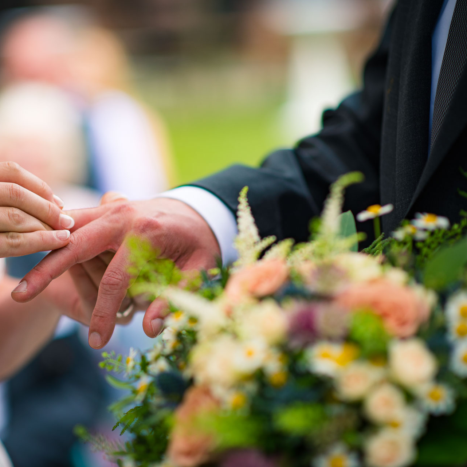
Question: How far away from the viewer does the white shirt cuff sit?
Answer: roughly 0.577 meters

